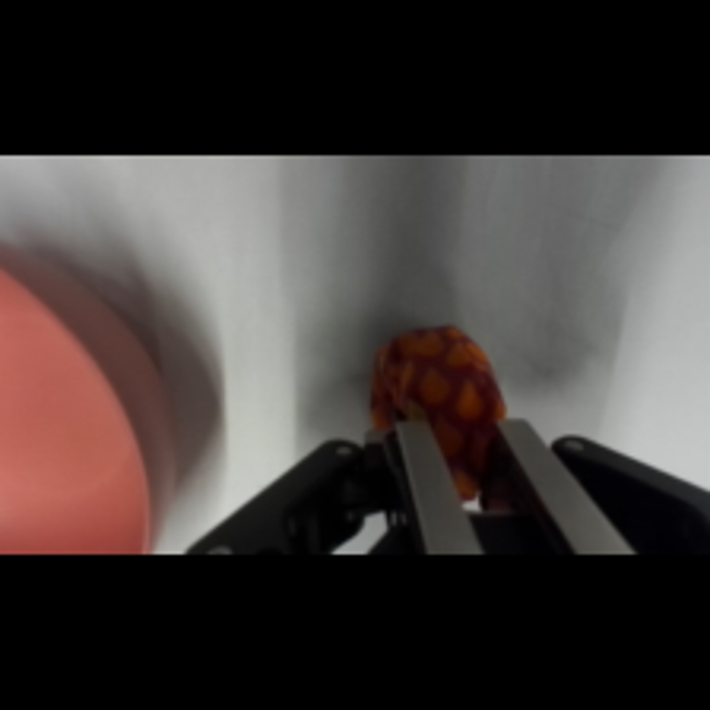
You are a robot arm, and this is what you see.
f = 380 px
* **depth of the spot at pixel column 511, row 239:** 14.9 centimetres.
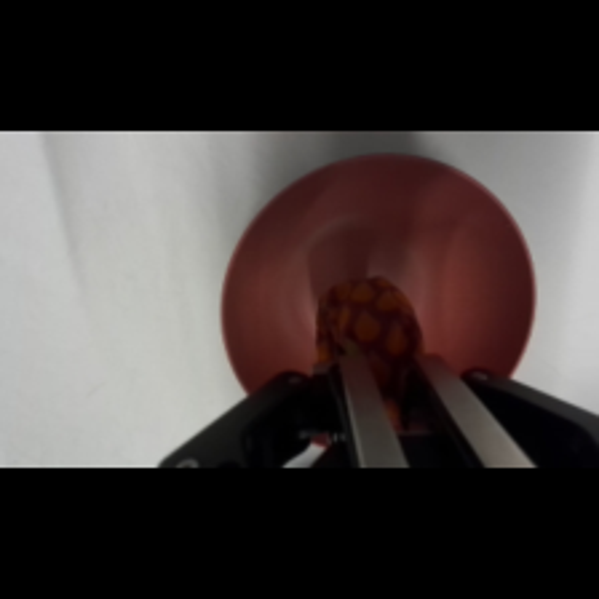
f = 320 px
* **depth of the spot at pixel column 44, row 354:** 25.1 centimetres.
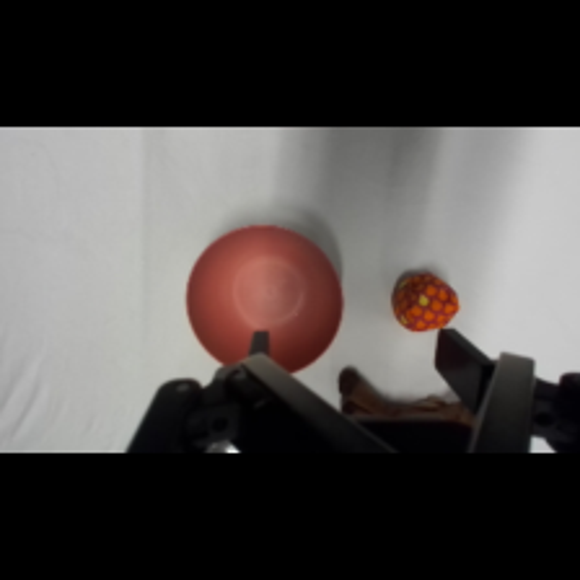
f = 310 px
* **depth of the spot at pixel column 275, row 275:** 39.3 centimetres.
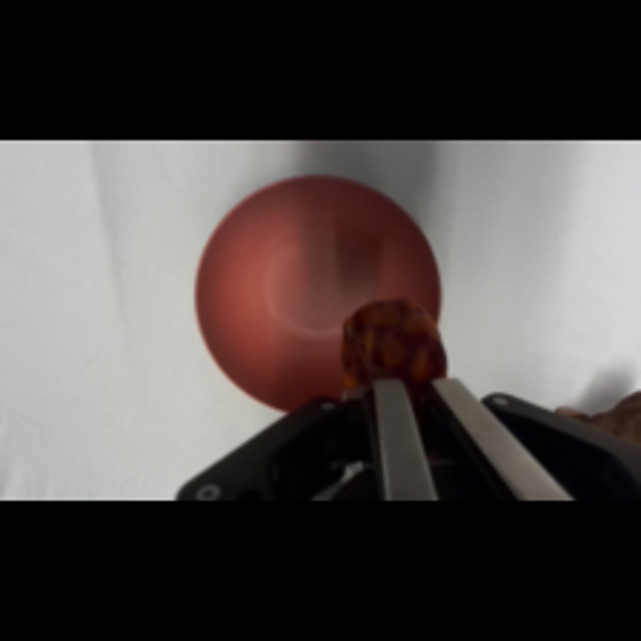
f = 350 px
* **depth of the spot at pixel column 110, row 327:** 31.0 centimetres.
